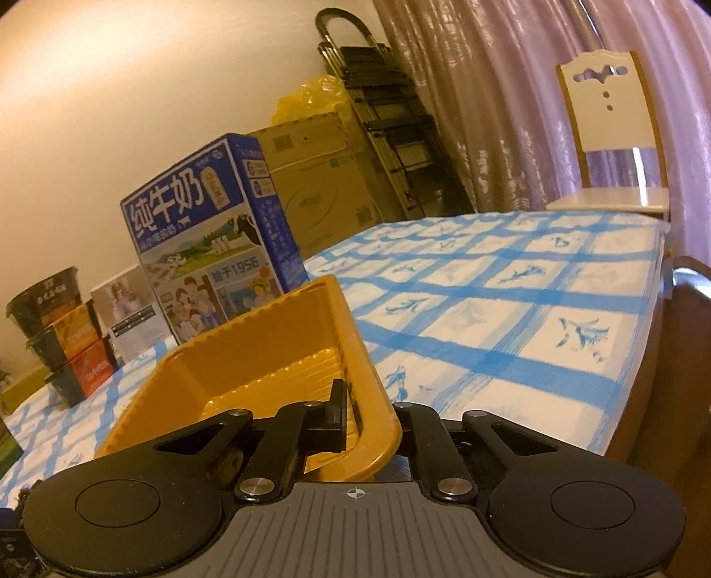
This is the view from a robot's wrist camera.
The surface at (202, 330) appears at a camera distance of 18.3 inches.
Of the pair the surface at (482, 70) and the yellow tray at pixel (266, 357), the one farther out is the surface at (482, 70).
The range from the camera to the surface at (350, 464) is 3.2 inches.
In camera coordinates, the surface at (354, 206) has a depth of 39.7 inches.
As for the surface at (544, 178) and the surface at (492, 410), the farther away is the surface at (544, 178).
